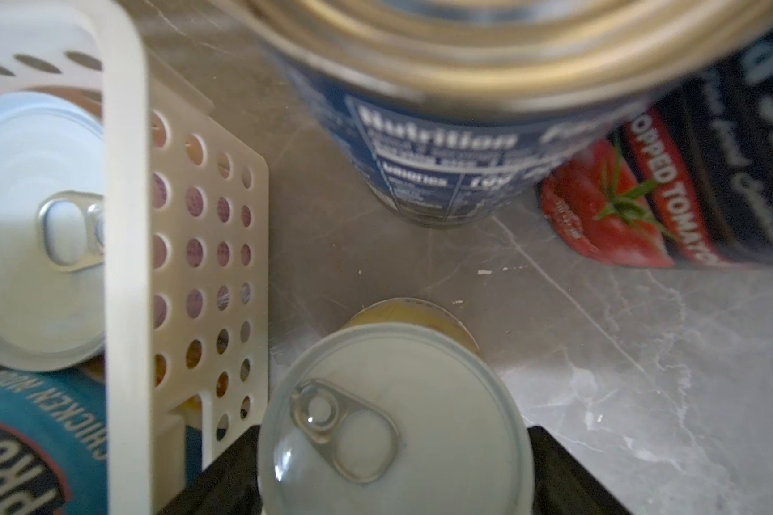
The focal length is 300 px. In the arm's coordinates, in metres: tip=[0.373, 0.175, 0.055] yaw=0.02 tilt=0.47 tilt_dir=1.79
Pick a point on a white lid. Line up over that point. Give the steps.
White lid: pixel (396, 448)
Where the gripper would land: (392, 442)
Gap right in the picture: about 0.002 m
Gap up in the picture: about 0.007 m
Picture right, in the arm's axes = (cos(yaw), sin(yaw)) = (cos(0.02), sin(0.02)) = (1.000, 0.020)
Picture up, in the arm's axes = (-sin(yaw), cos(yaw)) = (-0.020, 1.000)
Move = gap right * picture right + gap up * picture up = 0.002 * (1.000, 0.020) + 0.007 * (-0.020, 1.000) = (0.002, 0.007) m
New position = tip + move = (0.373, 0.175) + (0.002, 0.007) = (0.375, 0.182) m
Distance to move = sqrt(0.002^2 + 0.007^2) = 0.007 m
Already lined up (within 0.02 m)? 0.007 < 0.02, so yes
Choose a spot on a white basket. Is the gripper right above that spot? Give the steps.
White basket: pixel (65, 45)
Where the gripper would land: (392, 442)
Gap right in the picture: about -0.079 m
Gap up in the picture: about 0.102 m
Picture right, in the arm's axes = (cos(yaw), sin(yaw)) = (cos(0.02), sin(0.02)) = (1.000, 0.020)
Picture up, in the arm's axes = (-sin(yaw), cos(yaw)) = (-0.020, 1.000)
Move = gap right * picture right + gap up * picture up = -0.079 * (1.000, 0.020) + 0.102 * (-0.020, 1.000) = (-0.081, 0.100) m
New position = tip + move = (0.373, 0.175) + (-0.081, 0.100) = (0.292, 0.275) m
Distance to move = sqrt((-0.081)^2 + 0.100^2) = 0.129 m
Lined up (within 0.02 m)? 0.129 >= 0.02, so no
